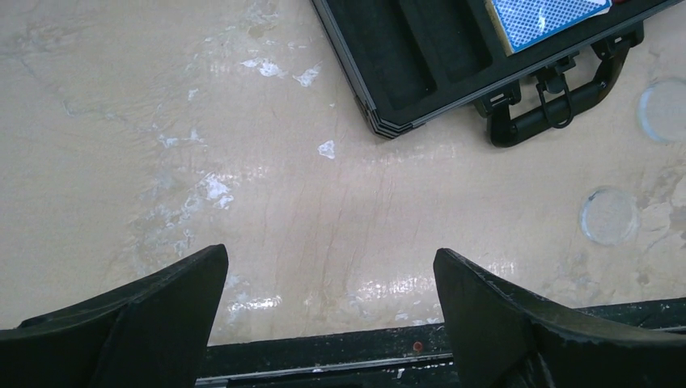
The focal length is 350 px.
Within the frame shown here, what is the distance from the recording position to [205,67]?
0.319 meters

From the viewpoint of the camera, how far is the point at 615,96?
349 mm

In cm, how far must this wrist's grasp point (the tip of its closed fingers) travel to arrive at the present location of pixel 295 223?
19.0

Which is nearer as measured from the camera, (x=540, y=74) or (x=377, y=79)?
(x=377, y=79)

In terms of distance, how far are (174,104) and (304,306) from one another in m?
0.226

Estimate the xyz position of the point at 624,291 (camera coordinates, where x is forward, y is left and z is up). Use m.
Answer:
(0.362, -0.290, -0.101)

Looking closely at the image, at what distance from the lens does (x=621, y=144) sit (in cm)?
35.2

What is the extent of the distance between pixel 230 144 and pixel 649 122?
1.377 feet

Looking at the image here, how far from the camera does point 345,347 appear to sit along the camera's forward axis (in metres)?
0.344

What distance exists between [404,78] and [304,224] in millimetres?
160

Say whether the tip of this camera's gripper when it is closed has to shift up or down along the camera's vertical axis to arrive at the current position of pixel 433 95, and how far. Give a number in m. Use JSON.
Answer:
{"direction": "up", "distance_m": 0.105}

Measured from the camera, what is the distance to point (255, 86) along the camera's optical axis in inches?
12.74

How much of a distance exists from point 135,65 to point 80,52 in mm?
49

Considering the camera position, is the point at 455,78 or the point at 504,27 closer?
the point at 504,27

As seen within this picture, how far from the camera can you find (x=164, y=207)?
0.324 m

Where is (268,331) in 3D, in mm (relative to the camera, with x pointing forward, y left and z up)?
(337, 77, -131)

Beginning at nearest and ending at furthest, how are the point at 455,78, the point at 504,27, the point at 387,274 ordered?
1. the point at 504,27
2. the point at 455,78
3. the point at 387,274

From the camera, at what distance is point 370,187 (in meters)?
0.337

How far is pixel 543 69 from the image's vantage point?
0.967ft

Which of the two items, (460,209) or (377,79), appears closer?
(377,79)

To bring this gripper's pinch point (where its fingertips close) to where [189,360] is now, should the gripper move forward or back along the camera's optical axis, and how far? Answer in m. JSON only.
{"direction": "back", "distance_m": 0.037}

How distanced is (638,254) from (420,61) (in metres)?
0.307

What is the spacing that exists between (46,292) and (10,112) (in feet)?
0.544

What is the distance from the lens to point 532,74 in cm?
30.1

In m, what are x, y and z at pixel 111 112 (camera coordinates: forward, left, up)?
(0.316, 0.216, 0.076)

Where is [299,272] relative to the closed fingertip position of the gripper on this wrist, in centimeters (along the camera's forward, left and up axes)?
(18.8, 3.9, -5.0)

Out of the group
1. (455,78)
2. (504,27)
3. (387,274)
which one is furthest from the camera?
(387,274)
